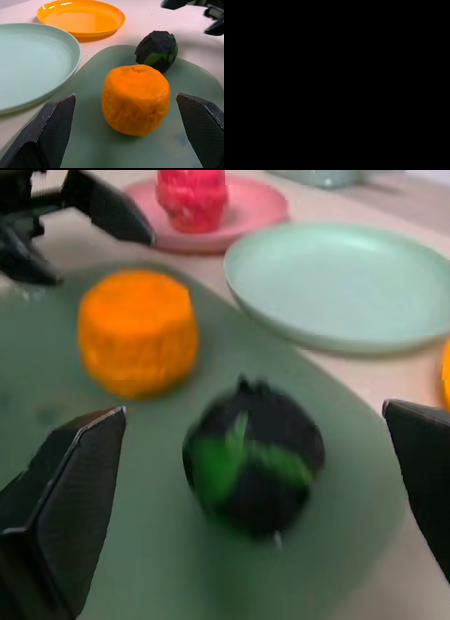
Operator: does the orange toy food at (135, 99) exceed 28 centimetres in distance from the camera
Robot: No
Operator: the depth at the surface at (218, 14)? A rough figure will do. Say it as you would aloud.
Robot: Twenty-two centimetres
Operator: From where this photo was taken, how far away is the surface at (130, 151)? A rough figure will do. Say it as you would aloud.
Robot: Fourteen centimetres
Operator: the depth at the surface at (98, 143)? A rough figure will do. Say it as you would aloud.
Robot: Fourteen centimetres
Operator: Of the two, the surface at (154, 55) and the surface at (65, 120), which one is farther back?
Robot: The surface at (154, 55)
